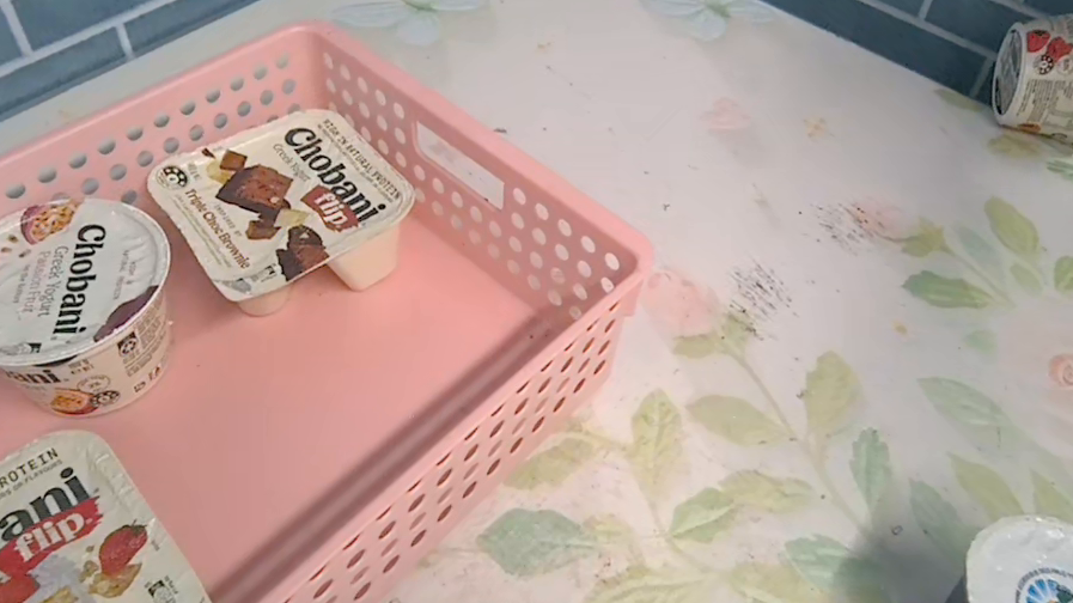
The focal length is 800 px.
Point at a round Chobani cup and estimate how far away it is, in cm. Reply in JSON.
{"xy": [48, 293], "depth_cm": 34.8}
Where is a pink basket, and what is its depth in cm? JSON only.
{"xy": [328, 427], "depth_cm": 38.1}
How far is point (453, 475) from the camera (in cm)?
32.2
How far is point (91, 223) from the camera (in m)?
0.374
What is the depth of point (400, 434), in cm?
38.3
